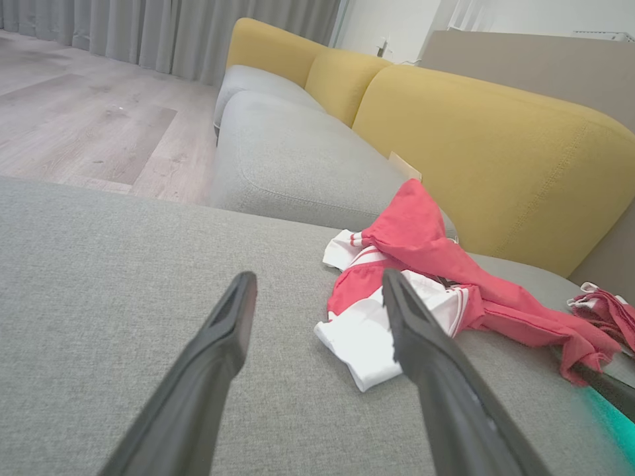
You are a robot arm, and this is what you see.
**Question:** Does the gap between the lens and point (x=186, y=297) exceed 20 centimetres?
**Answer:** Yes.

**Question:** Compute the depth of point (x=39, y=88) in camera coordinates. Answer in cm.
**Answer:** 168.1 centimetres.

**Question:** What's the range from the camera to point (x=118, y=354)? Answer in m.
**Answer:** 0.188 metres.

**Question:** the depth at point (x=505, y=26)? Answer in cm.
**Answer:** 157.2 centimetres.

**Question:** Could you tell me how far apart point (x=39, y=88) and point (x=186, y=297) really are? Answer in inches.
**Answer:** 85.3 inches.

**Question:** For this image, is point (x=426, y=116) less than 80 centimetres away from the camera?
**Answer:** No.

